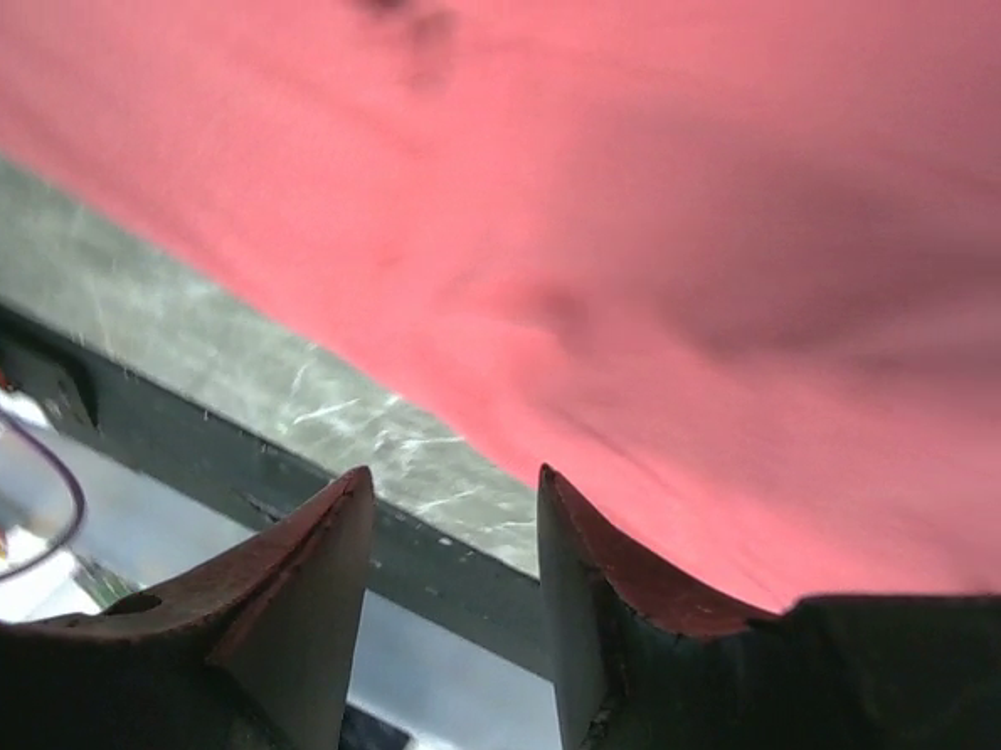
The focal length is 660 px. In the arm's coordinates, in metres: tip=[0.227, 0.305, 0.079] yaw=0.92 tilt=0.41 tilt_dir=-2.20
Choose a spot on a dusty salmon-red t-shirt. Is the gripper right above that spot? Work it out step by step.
Dusty salmon-red t-shirt: pixel (670, 244)
Spot straight below the gripper: (549, 304)
Gap right in the image ≈ 0.028 m
Gap up in the image ≈ 0.029 m
Image right, in the arm's axes = (cos(yaw), sin(yaw)) = (cos(0.92), sin(0.92)) = (0.606, 0.796)
Image up, in the arm's axes = (-sin(yaw), cos(yaw)) = (-0.796, 0.606)
Move = gap right × image right + gap up × image up = 0.028 × (0.606, 0.796) + 0.029 × (-0.796, 0.606) = (-0.006, 0.040) m
Target = tip + move = (0.227, 0.305) + (-0.006, 0.040) = (0.221, 0.345) m
Length of the move = √((-0.006)² + 0.040²) = 0.040 m
Lined up (within 0.02 m)? 0.040 ≥ 0.02, so no
